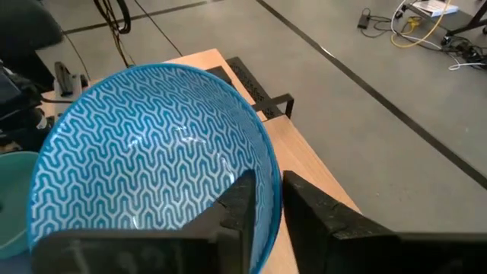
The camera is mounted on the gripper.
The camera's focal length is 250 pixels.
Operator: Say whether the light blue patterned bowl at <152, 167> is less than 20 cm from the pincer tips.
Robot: Yes
